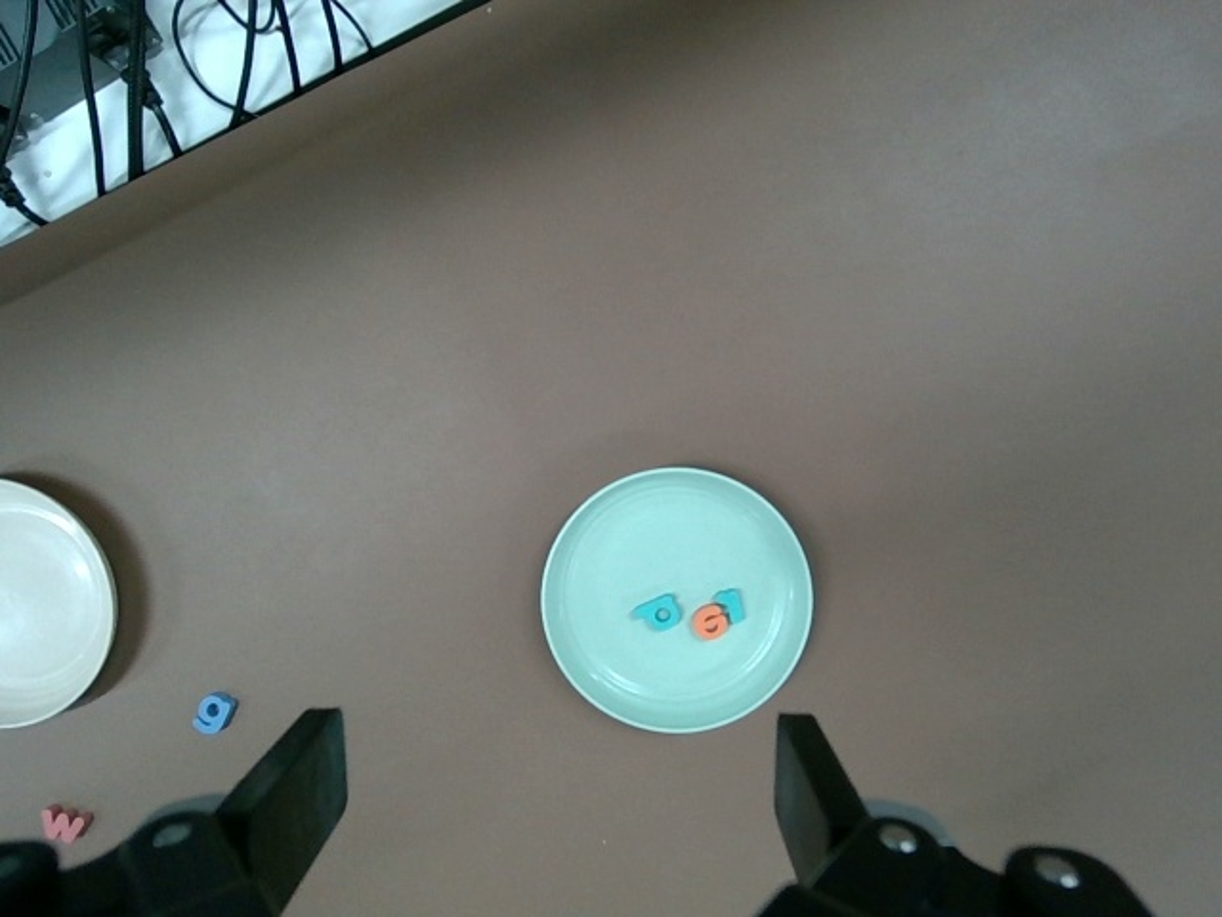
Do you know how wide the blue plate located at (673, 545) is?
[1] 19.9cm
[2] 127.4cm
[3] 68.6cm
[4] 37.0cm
[1]
